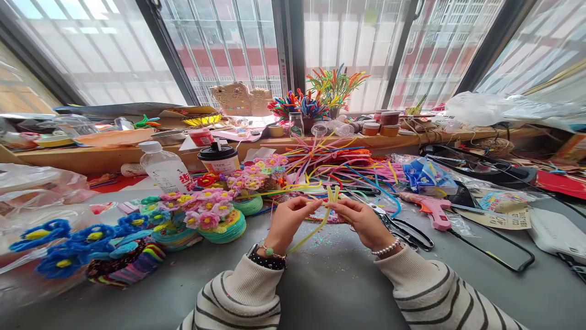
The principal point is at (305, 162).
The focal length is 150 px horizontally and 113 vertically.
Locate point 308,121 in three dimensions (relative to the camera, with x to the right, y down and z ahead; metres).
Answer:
(0.013, -0.242, 0.641)

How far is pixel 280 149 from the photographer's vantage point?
0.511m

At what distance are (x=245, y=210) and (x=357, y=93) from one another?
1.236m

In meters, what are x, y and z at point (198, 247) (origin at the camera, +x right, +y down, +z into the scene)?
(-0.207, 0.216, 0.280)

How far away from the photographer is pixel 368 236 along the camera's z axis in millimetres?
216

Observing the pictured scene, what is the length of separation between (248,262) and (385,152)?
784 mm

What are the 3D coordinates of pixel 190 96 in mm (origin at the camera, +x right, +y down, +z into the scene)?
(-759, -581, 956)

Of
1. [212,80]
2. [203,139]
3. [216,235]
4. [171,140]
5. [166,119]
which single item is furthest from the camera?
[212,80]

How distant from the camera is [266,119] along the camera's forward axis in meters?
0.871

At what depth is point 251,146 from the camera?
1.760ft

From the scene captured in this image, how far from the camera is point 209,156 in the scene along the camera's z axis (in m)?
0.349

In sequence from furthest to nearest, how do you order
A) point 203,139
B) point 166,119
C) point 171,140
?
point 166,119 → point 171,140 → point 203,139

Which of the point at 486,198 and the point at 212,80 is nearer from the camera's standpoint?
the point at 486,198

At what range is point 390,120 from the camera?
0.555 meters

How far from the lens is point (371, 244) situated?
0.217 m

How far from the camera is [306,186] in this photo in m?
0.411

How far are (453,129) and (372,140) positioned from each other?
39.4cm

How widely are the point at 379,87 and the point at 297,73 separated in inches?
23.63

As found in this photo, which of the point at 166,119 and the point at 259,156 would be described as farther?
the point at 166,119

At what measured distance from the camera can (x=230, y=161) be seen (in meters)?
0.362

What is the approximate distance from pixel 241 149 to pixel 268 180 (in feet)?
0.814

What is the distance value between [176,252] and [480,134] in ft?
3.620

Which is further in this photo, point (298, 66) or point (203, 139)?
point (298, 66)
